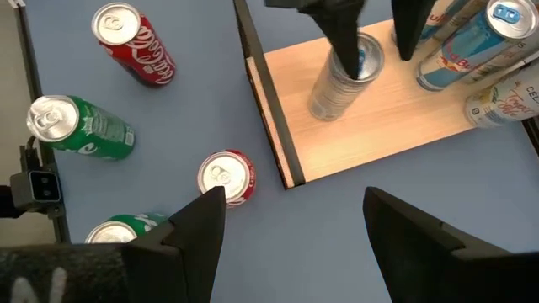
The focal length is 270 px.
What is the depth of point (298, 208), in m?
0.40
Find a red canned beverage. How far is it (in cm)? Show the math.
Location: (122, 29)
Edges: (116, 60), (153, 29)
Span in the image = √((153 - 116)² + (60 - 29)²) = 48 px
Physical span ≈ 6.1 cm
Depth = focal length × physical span / span in the image = 270 × 6.1 / 48 = 34.3 cm
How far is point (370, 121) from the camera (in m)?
0.39
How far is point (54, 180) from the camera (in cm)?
38.9
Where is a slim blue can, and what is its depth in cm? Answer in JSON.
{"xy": [504, 23], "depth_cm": 26.7}
